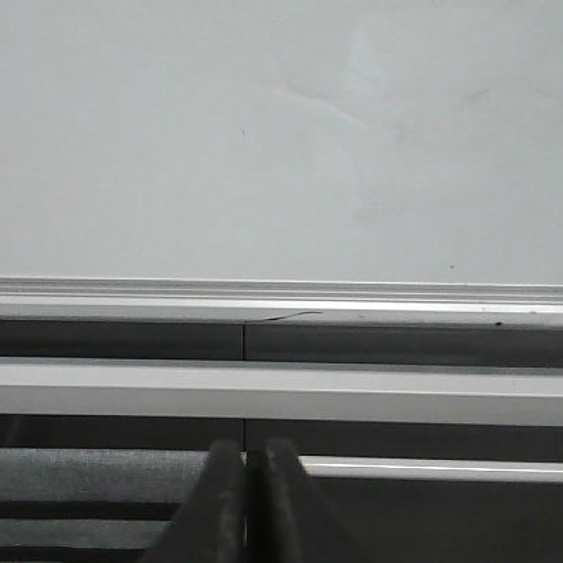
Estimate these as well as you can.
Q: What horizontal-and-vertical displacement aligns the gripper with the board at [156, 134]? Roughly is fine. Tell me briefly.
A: Move 3 centimeters left and 4 centimeters up to align with the board at [156, 134].
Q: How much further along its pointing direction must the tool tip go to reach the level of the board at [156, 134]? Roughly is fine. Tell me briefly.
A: Approx. 15 centimeters.
